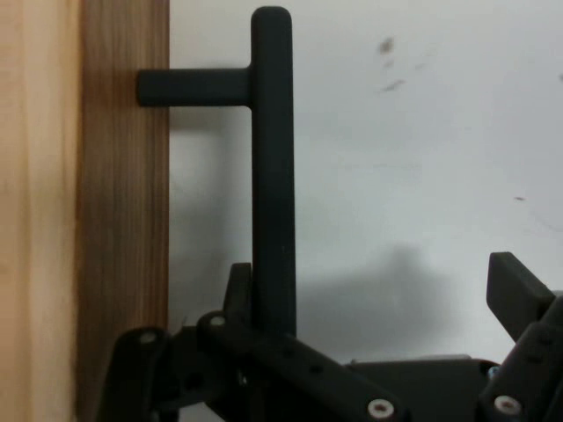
The surface at 120,386 or the surface at 447,171, which one's closer? Answer in a sentence.
Of the surface at 447,171 and the surface at 120,386, the shallower in depth is the surface at 120,386.
Is the camera closer to the surface at 378,331 than to the surface at 537,385?
no
What's the camera's distance to the surface at 301,87? Answer in a sentence.
Along the camera's viewing axis, the surface at 301,87 is 247 millimeters out.
How far is the surface at 537,385 from the surface at 301,87? Answer in a sentence.
Going straight from the surface at 537,385 to the surface at 301,87 covers 177 millimeters.
Tell me how far into the scene the surface at 426,200 sits, measured from the camera. Tell me briefly.
The surface at 426,200 is at a depth of 239 millimeters.
